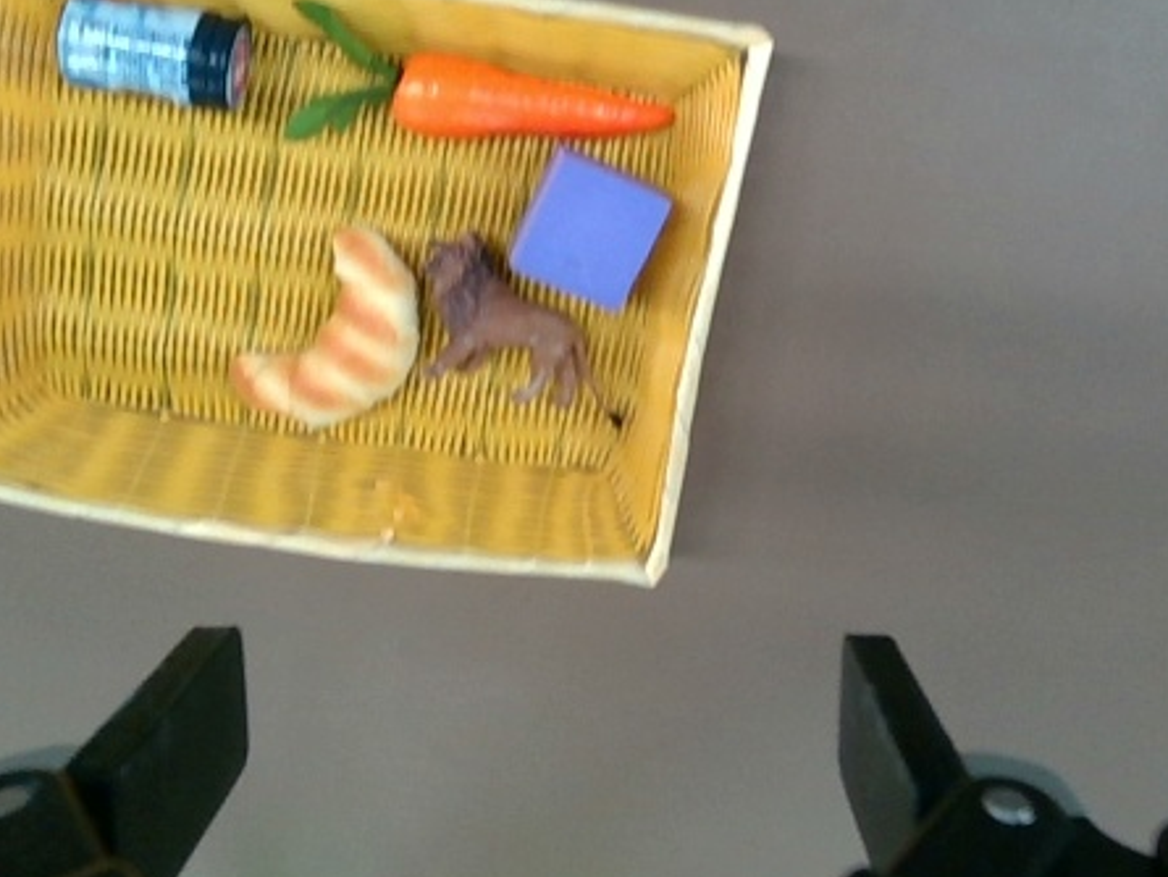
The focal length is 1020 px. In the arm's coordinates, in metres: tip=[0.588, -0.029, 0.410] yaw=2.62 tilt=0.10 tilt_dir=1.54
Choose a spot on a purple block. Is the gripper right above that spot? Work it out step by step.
Purple block: at (594, 219)
Going straight down, the gripper lands at: (557, 265)
Error right in the picture ≈ 0.018 m
Error up in the picture ≈ 0.022 m
Picture right, in the arm's axes = (cos(yaw), sin(yaw)) = (cos(2.62), sin(2.62)) = (-0.867, 0.498)
Picture up, in the arm's axes = (-sin(yaw), cos(yaw)) = (-0.498, -0.867)
Move = error right × picture right + error up × picture up = 0.018 × (-0.867, 0.498) + 0.022 × (-0.498, -0.867) = (-0.027, -0.010) m
New position = tip + move = (0.588, -0.029) + (-0.027, -0.010) = (0.561, -0.039) m
Length of the move = √((-0.027)² + (-0.010)²) = 0.029 m
Lined up (within 0.02 m)? 0.029 ≥ 0.02, so no
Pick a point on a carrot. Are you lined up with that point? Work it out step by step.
Carrot: at (452, 98)
Going straight down, the gripper lands at: (557, 265)
Error right in the picture ≈ -0.051 m
Error up in the picture ≈ 0.080 m
Picture right, in the arm's axes = (cos(yaw), sin(yaw)) = (cos(2.62), sin(2.62)) = (-0.867, 0.498)
Picture up, in the arm's axes = (-sin(yaw), cos(yaw)) = (-0.498, -0.867)
Move = error right × picture right + error up × picture up = -0.051 × (-0.867, 0.498) + 0.080 × (-0.498, -0.867) = (0.004, -0.095) m
New position = tip + move = (0.588, -0.029) + (0.004, -0.095) = (0.592, -0.124) m
Length of the move = √(0.004² + (-0.095)²) = 0.095 m
Lined up (within 0.02 m)? 0.095 ≥ 0.02, so no
